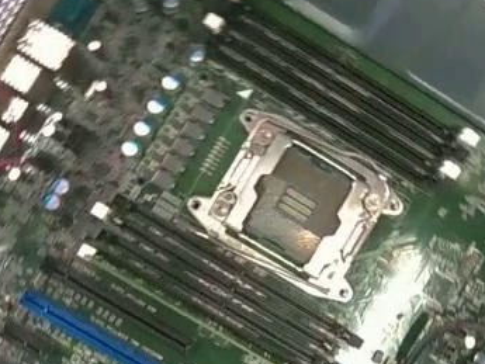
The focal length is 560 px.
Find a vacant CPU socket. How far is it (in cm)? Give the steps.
Location: (302, 194)
Endpoints: (273, 248), (323, 161)
Span in the image = √((323 − 273)² + (248 − 161)²) = 100 px
True span ≈ 5.5 cm
Distance = focal length × true span / span in the image = 560 × 5.5 / 100 = 30.8 cm
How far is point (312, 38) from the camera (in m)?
0.31
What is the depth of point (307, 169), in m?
0.31
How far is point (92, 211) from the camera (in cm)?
28.4
